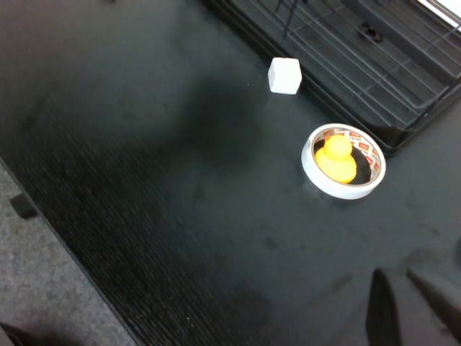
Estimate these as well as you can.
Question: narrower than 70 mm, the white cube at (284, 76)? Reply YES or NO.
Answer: YES

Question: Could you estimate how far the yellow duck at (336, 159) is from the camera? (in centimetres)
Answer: 49.7 cm

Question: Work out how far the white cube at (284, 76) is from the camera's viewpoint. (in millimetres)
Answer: 551 mm

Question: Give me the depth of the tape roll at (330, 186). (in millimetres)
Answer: 495 mm

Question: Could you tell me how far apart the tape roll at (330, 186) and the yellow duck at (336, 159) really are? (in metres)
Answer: 0.031 m

